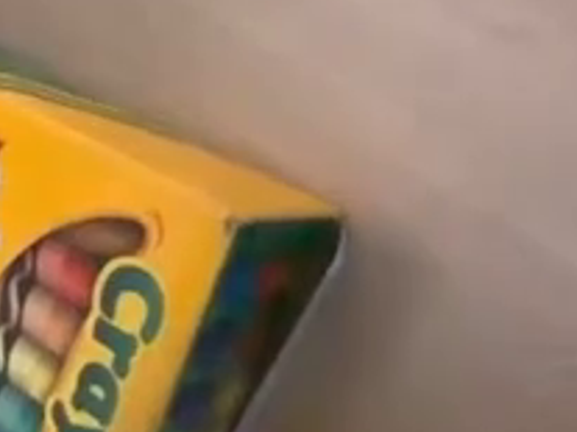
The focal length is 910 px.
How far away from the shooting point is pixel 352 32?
12.2 cm

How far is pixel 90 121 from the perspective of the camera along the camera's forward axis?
0.116 meters

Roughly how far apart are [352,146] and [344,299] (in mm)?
20

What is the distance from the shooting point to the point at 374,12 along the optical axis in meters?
0.121

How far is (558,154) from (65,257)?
0.057 metres

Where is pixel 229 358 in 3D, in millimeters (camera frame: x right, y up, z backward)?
(-7, -17, -109)

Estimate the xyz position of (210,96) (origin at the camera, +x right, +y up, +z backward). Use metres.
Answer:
(-0.012, 0.017, -0.132)

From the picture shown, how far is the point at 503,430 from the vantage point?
0.112 meters

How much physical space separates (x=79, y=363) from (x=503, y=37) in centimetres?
6.2

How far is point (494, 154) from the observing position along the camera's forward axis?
4.46 inches

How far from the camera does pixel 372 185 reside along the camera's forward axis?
120mm

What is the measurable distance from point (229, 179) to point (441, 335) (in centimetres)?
3.2

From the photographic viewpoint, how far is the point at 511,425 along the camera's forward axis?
4.37 inches

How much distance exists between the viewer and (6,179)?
0.114 meters

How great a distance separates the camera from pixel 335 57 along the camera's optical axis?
12.3 centimetres

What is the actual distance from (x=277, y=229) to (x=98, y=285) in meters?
0.022

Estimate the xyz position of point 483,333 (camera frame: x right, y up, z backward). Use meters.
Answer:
(0.022, -0.014, -0.113)
